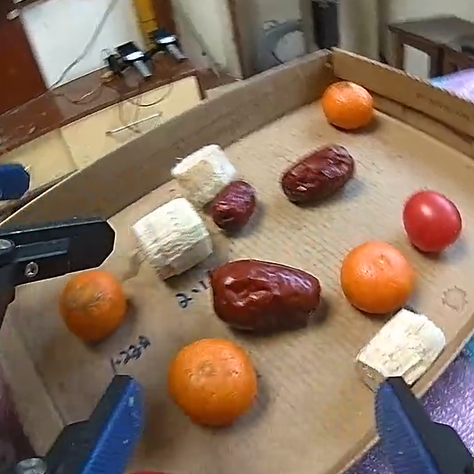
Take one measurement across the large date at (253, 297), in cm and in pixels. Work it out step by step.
True span: about 4.7 cm
Opposite edges: (212, 297), (321, 297)
Span in the image = 321 - 212 = 109 px
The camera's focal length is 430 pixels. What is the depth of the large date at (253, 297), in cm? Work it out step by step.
Depth = focal length * true span / span in the image = 430 * 4.7 / 109 = 18.5 cm
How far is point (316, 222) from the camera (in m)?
0.234
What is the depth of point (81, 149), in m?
1.571
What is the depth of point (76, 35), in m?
1.634
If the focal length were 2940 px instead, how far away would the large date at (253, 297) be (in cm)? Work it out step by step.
Depth = focal length * true span / span in the image = 2940 * 4.7 / 109 = 126.8 cm
